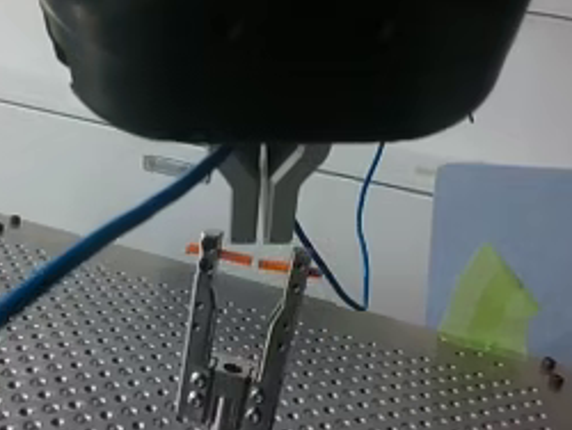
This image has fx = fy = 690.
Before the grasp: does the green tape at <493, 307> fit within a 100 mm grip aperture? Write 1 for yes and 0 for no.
1
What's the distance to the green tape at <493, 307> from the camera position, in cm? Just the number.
61.1
